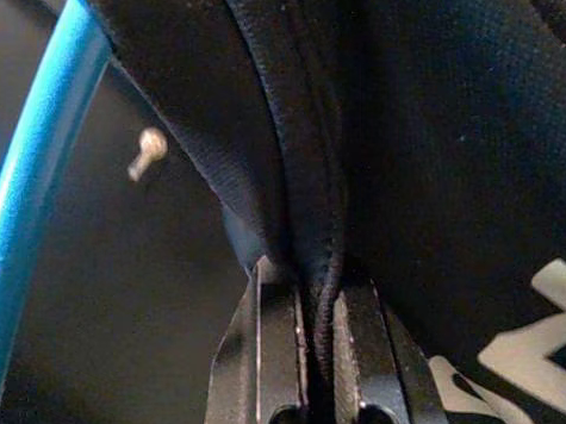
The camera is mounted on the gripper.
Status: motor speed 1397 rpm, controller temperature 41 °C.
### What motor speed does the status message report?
The reported motor speed is 1397 rpm.

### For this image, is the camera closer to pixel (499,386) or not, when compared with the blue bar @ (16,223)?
nope

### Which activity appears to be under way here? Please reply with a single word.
Grasping

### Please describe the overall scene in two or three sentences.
A gripper at the bottom of the view is pinching a fold of dark fabric that has a stitched seam and pale printed shapes at the lower right. A bright blue, curved, tube-like object runs along the left side. The background behind them is dark, with a small, pale, knob-like object on it.

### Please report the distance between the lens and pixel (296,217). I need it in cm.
roughly 7.6 cm

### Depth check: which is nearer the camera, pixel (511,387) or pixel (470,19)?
pixel (470,19)

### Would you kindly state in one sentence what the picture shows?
The picture shows a close view of gripper jaws holding dark cloth, with a curved blue object to the left.

